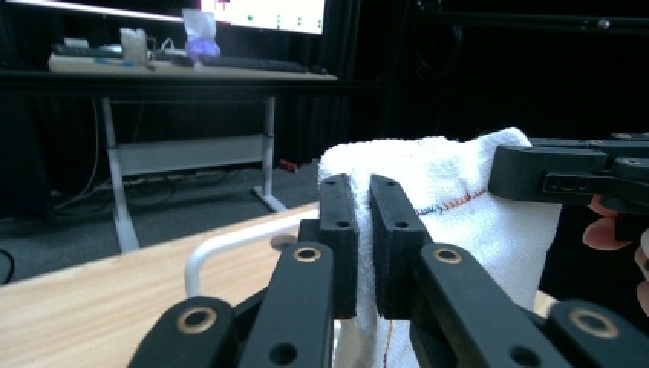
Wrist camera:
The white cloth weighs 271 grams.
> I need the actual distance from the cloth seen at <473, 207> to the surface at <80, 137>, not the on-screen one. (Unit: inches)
Just about 79.3 inches.
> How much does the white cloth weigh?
The white cloth weighs 271 grams.
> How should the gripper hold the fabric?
Pinch it firmly by an edge
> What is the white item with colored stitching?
A cloth
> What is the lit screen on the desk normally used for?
Displaying computer images
